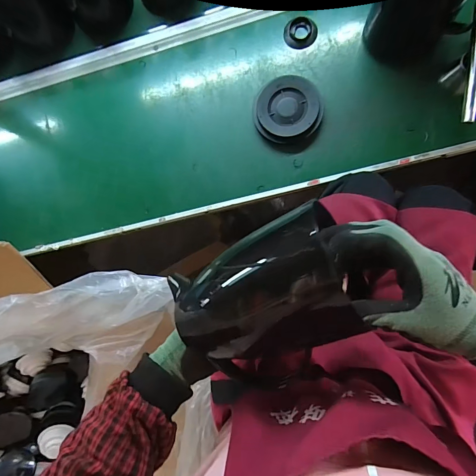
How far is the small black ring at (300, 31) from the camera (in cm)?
57.0
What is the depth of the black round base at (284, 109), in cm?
57.6
